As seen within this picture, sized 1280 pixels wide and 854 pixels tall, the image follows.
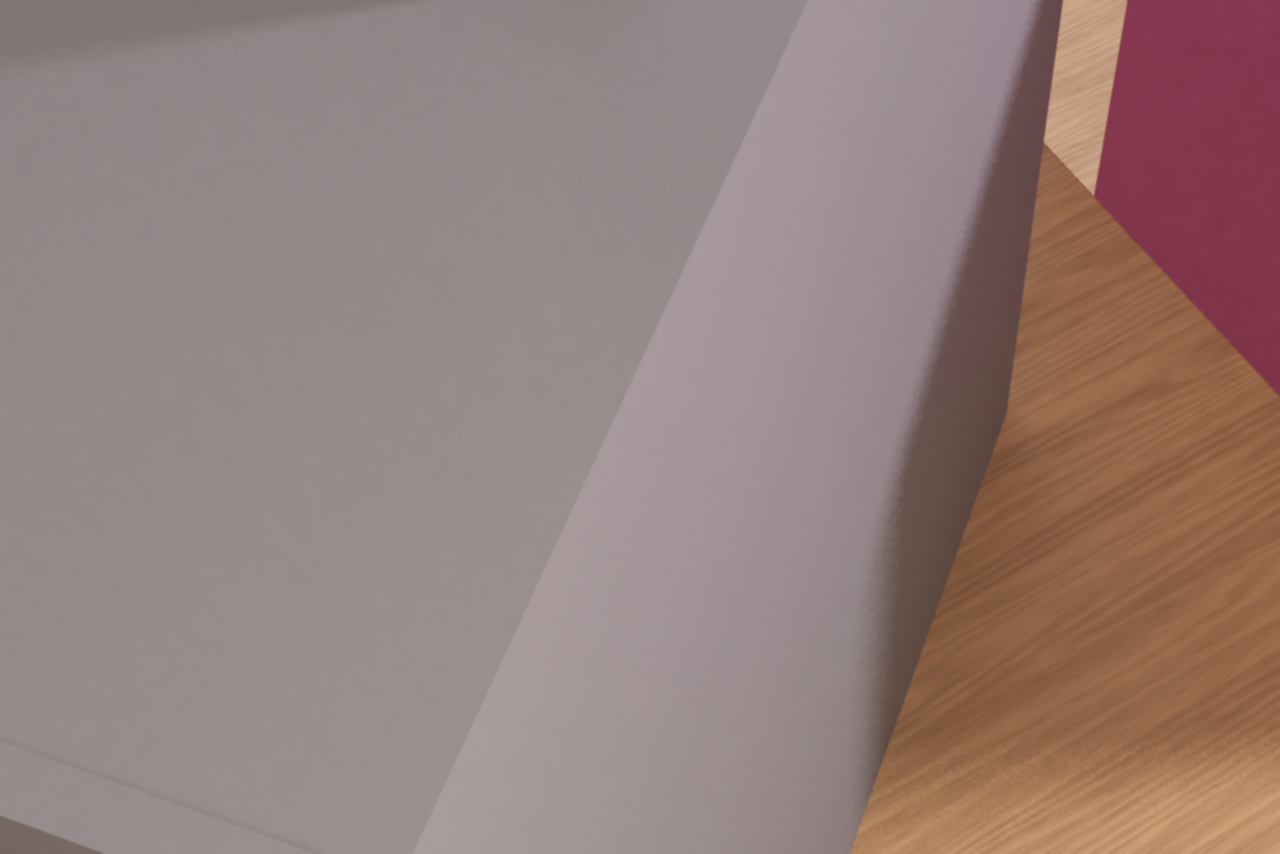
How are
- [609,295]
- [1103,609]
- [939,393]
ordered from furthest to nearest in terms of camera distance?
1. [1103,609]
2. [939,393]
3. [609,295]

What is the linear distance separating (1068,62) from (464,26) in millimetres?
1700

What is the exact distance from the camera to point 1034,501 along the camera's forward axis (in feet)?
3.32

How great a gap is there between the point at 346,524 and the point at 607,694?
0.269 feet

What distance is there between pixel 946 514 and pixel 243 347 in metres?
0.56

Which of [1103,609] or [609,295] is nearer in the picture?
[609,295]

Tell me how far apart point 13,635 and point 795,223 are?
0.19 metres

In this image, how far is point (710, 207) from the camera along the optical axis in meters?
0.41

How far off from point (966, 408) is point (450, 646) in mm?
542

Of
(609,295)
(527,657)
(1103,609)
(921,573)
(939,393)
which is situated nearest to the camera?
(527,657)

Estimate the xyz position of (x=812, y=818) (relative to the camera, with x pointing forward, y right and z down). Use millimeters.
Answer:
(781, 60, 136)

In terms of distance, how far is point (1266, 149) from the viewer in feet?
3.99

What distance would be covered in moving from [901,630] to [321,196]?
50.6 centimetres

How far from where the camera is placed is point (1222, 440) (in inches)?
40.25

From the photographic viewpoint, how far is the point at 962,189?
702 millimetres

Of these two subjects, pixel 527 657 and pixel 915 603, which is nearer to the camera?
pixel 527 657

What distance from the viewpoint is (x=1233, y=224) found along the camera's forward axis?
1285 mm

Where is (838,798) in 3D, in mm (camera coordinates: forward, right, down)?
(836, 74, 138)

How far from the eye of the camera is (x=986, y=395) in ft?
3.06

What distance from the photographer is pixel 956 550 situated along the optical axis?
994 mm

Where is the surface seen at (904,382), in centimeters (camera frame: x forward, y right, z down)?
(69.9, 8.2, -1.4)

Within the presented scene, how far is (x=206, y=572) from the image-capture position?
1.222 feet
